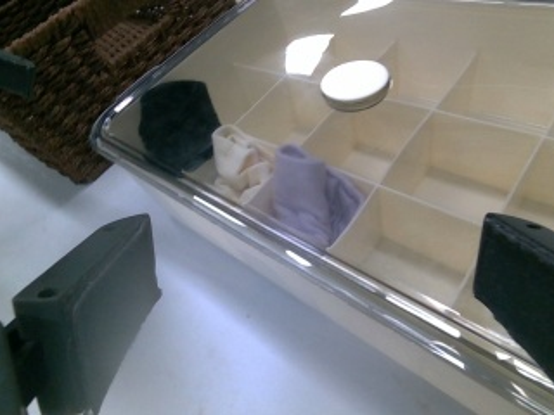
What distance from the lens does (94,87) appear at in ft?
1.052

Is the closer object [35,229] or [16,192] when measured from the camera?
[35,229]

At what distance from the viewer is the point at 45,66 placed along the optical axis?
28.7 centimetres

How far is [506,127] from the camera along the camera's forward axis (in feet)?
0.636

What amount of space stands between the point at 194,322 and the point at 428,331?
0.497 feet

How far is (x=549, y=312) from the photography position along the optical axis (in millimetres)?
71

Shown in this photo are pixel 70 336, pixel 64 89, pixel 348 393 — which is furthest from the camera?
pixel 64 89

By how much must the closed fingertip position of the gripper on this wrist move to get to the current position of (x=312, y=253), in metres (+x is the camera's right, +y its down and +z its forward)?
(0.003, 0.011, 0.029)

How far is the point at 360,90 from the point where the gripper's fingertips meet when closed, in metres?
0.102

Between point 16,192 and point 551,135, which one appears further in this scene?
point 16,192

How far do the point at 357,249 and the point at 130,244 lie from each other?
0.143m

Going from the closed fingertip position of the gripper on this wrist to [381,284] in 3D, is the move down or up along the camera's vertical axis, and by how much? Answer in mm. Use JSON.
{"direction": "down", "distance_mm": 20}

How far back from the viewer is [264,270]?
22.1 centimetres

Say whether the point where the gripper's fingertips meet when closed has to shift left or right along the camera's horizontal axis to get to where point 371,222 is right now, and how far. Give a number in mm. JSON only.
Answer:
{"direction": "right", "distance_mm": 41}

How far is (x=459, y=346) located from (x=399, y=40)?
8.89 inches

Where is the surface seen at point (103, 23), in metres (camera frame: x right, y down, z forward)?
(-0.143, -0.152, 0.309)

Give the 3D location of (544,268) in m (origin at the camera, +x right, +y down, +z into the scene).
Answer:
(0.052, 0.012, 0.071)

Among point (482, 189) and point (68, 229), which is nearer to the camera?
point (482, 189)

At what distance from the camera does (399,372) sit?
0.182 meters

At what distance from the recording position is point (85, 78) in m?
0.314

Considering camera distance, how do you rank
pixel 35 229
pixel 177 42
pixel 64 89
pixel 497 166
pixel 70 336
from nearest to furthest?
pixel 70 336
pixel 497 166
pixel 64 89
pixel 35 229
pixel 177 42

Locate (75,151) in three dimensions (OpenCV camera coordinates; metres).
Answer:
(-0.174, -0.049, 0.326)

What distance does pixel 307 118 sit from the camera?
29.7cm

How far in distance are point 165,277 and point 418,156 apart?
182 mm

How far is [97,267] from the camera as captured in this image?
71 mm

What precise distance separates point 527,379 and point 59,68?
1.136ft
